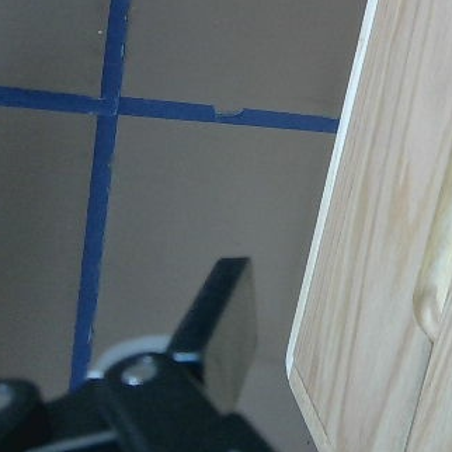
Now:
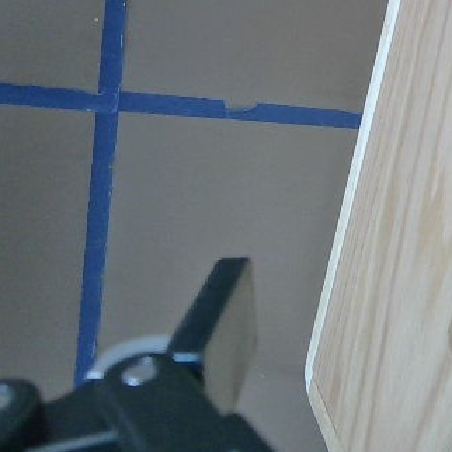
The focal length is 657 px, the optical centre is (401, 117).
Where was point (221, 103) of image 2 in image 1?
[211, 108]
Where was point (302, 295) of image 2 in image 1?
[284, 287]
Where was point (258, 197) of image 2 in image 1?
[244, 194]
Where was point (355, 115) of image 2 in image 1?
[332, 120]
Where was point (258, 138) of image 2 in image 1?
[245, 140]
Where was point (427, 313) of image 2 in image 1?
[395, 287]
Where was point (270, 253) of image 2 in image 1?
[254, 247]
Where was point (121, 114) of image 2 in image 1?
[120, 117]
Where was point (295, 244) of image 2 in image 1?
[277, 239]
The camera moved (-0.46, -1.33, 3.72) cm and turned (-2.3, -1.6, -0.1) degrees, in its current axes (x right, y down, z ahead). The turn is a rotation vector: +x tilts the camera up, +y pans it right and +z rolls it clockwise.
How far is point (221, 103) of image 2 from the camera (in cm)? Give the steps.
Same point in image 1: (211, 108)
Lens distortion: small
Without the rotation = (211, 108) rotated by (2.3, 1.6, 0.1) degrees = (231, 81)
Shift in y = 81 − 103 = -22 px
Pixels from centre = 81 − 117 = -36 px
Depth = (focal length × move down − pixels from centre × move ahead) ÷ shift = (657 × (-1.33) − (-36) × 3.72) ÷ (-22) = (-873.81 − (-133.92)) ÷ (-22) = -739.89 ÷ (-22) = 33.6 cm
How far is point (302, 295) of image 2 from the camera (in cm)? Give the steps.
Same point in image 1: (284, 287)
Lens distortion: small
Without the rotation = (284, 287) rotated by (2.3, 1.6, 0.1) degrees = (304, 258)
Shift in y = 258 − 295 = -37 px
Pixels from centre = 258 − 117 = 141 px
Depth = (focal length × move down − pixels from centre × move ahead) ÷ shift = (657 × (-1.33) − 141 × 3.72) ÷ (-37) = (-873.81 − 524.52) ÷ (-37) = -1398.33 ÷ (-37) = 37.8 cm
